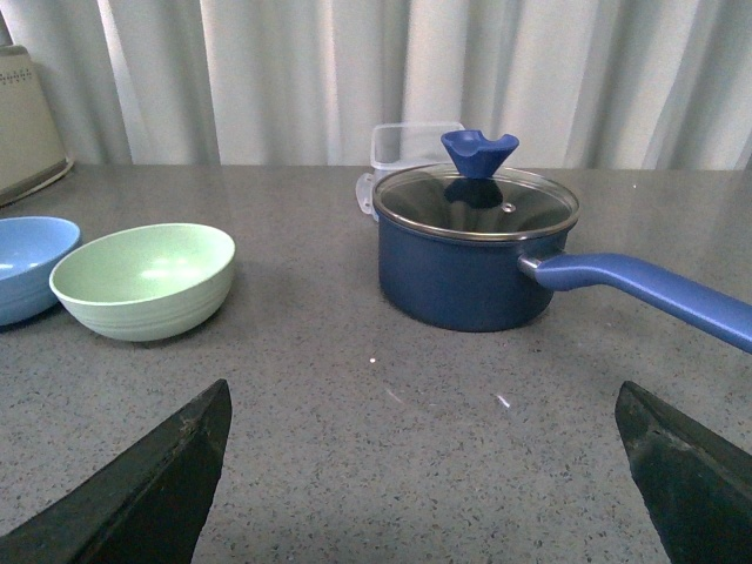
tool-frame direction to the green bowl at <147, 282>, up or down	down
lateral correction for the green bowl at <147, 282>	left
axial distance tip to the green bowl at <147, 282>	29 centimetres
